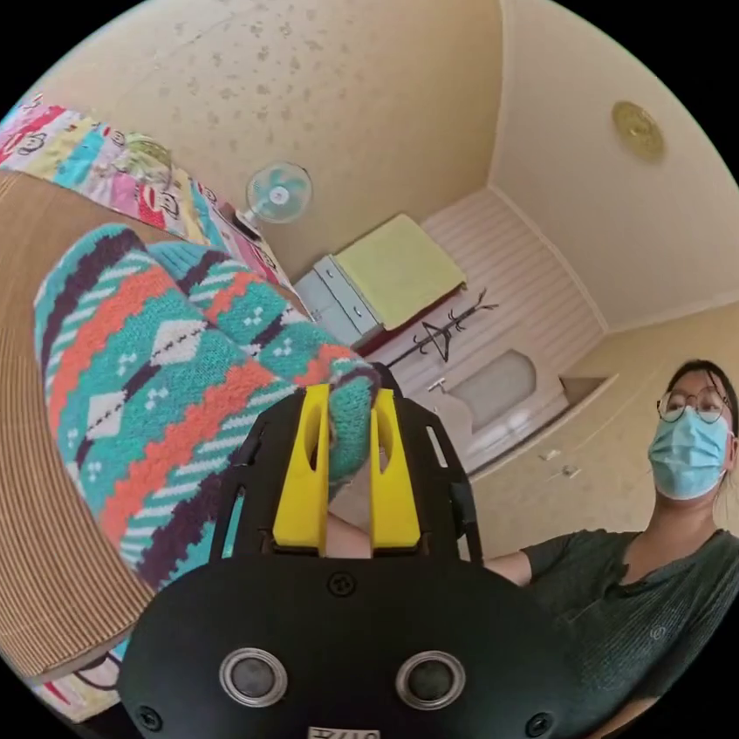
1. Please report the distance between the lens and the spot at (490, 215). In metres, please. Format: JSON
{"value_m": 2.45}
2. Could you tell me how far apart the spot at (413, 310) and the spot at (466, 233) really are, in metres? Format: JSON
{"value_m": 1.22}
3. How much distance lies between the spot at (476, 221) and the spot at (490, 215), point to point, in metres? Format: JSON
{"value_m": 0.21}
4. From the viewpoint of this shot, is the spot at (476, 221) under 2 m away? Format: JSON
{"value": false}
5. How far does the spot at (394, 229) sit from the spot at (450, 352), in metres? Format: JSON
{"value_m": 1.44}
